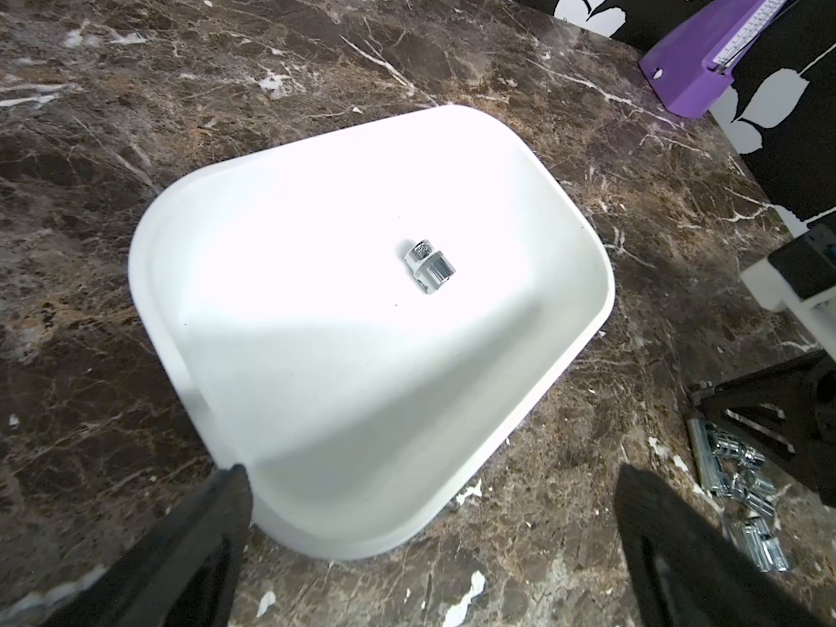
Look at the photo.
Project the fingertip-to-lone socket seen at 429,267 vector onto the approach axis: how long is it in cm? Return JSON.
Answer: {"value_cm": 17.1}
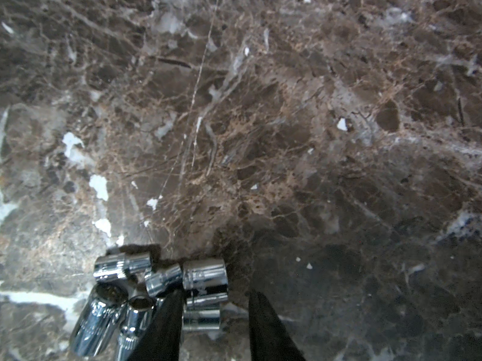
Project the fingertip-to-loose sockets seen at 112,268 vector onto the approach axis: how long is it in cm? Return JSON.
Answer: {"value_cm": 0.8}
